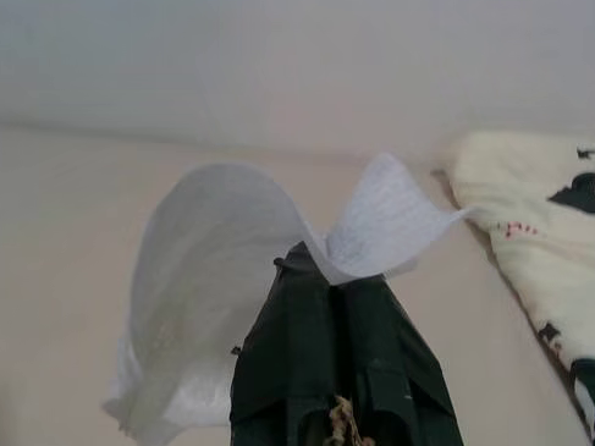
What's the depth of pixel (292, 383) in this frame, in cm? approximately 6.5 cm
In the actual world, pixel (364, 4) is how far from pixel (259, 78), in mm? approximately 203 mm
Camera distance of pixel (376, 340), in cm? approximately 7.2 cm
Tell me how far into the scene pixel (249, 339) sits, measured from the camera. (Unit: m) approximately 0.079 m
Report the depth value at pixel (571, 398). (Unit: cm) approximately 46.5 cm
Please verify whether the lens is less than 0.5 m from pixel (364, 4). no
